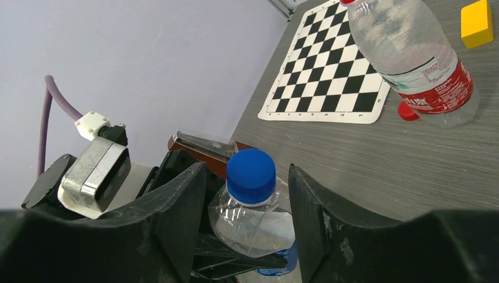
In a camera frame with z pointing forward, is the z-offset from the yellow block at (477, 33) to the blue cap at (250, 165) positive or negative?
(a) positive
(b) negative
b

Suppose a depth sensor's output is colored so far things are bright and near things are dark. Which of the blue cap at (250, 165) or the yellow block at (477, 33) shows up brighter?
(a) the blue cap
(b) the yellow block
b

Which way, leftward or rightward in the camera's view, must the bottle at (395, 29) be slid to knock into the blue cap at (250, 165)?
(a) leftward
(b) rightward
a

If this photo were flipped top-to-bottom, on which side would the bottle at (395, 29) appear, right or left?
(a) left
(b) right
b

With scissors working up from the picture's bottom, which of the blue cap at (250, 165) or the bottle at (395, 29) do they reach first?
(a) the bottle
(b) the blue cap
b

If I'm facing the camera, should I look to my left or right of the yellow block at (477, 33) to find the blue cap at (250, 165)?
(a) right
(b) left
a

